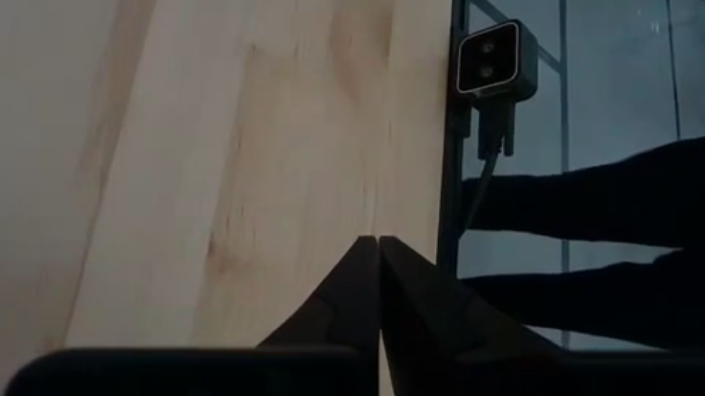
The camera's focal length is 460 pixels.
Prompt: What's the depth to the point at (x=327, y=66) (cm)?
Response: 24.8 centimeters.

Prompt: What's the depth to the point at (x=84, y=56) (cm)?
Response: 16.8 centimeters.

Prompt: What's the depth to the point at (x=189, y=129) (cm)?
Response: 19.3 centimeters.

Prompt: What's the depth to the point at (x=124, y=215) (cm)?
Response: 17.3 centimeters.

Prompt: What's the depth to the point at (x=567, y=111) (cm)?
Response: 204.2 centimeters.

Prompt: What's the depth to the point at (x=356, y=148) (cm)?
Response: 25.6 centimeters.

